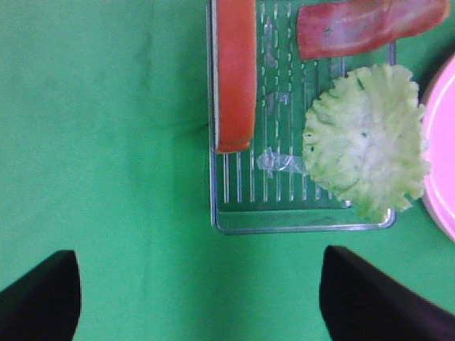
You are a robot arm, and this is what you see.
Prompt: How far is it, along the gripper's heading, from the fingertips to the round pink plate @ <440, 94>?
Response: Along the gripper's pointing direction, the round pink plate @ <440, 94> lies ahead of the fingertips by 8.3 in.

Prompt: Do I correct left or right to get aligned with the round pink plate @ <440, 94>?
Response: To bring the tool in line with the round pink plate @ <440, 94>, nudge it right.

